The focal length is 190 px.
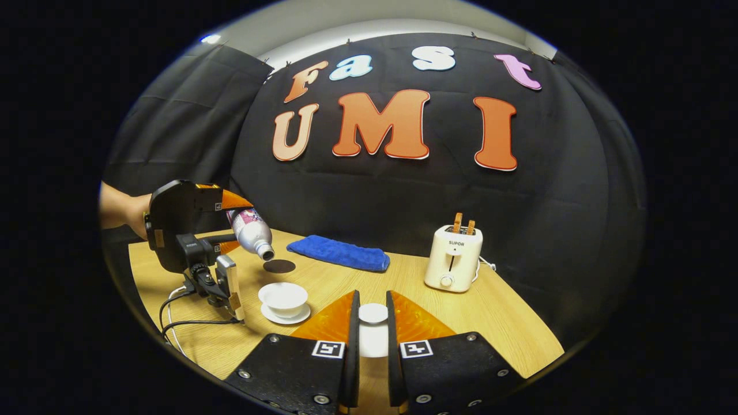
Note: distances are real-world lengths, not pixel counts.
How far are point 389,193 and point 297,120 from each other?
24.41 inches

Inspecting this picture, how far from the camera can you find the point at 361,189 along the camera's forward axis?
654 millimetres

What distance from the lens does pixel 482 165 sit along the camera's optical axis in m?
0.460

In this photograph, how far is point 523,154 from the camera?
394 millimetres

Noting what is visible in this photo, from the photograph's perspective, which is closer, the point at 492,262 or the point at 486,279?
the point at 486,279

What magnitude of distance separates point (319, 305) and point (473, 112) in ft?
2.356

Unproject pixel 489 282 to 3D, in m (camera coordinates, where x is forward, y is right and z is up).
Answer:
(0.399, 0.324, -0.218)

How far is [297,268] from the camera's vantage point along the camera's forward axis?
475 mm

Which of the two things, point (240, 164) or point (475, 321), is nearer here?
point (475, 321)

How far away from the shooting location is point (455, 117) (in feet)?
1.534

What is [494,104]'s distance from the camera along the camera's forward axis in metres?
0.396

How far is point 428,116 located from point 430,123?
0.101 feet

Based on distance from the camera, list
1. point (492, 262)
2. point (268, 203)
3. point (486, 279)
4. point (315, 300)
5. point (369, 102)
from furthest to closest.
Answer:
point (268, 203)
point (369, 102)
point (492, 262)
point (486, 279)
point (315, 300)

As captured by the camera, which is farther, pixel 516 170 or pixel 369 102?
pixel 369 102

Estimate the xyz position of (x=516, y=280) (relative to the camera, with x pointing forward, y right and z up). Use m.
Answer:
(0.456, 0.512, -0.275)

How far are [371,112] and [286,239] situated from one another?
2.188 feet

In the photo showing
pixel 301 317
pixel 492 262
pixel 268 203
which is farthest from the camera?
pixel 268 203

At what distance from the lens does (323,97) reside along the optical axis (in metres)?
0.689

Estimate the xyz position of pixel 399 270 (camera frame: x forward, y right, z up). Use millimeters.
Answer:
(517, 82, -196)

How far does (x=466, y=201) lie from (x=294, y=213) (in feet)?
2.263

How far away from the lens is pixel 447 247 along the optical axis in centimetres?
36.5

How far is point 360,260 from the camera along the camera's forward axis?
0.542 m

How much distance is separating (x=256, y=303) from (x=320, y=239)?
0.450 m
